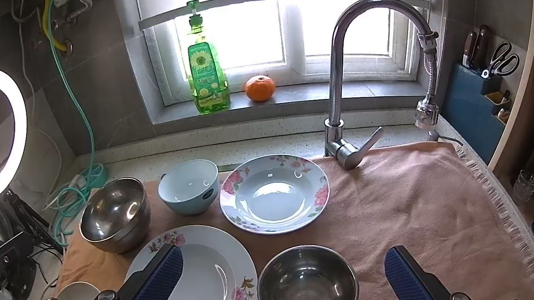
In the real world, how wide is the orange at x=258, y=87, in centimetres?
7.1 centimetres

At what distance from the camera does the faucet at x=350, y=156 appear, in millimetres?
424 millimetres

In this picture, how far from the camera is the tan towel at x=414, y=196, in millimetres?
377 millimetres

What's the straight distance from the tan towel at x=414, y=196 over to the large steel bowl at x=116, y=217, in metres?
0.533 metres

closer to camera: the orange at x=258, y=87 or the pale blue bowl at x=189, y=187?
the pale blue bowl

